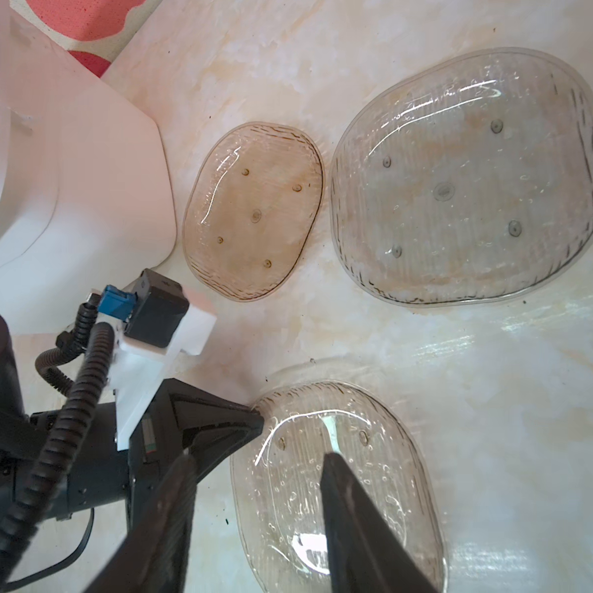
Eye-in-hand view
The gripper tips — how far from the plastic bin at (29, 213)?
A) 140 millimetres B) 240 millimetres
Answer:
B
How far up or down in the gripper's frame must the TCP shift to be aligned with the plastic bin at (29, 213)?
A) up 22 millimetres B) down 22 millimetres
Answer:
A
